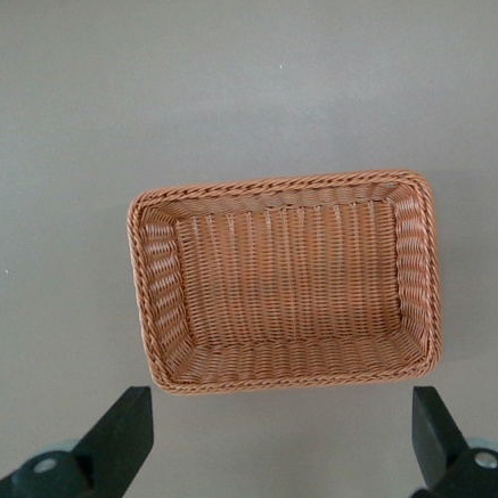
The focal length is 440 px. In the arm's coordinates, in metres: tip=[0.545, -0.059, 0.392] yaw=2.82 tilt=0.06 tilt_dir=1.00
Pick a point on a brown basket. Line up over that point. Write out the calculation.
Brown basket: pixel (293, 280)
Spot straight below the gripper: (308, 232)
Error right in the picture ≈ -0.019 m
Error up in the picture ≈ -0.062 m
Picture right, in the arm's axes = (cos(yaw), sin(yaw)) = (cos(2.82), sin(2.82)) = (-0.949, 0.316)
Picture up, in the arm's axes = (-sin(yaw), cos(yaw)) = (-0.316, -0.949)
Move = error right * picture right + error up * picture up = -0.019 * (-0.949, 0.316) + (-0.062) * (-0.316, -0.949) = (0.038, 0.053) m
Target = tip + move = (0.545, -0.059) + (0.038, 0.053) = (0.583, -0.006) m
Length of the move = sqrt(0.038^2 + 0.053^2) = 0.065 m
Already lined up (within 0.02 m)? 0.065 >= 0.02, so no
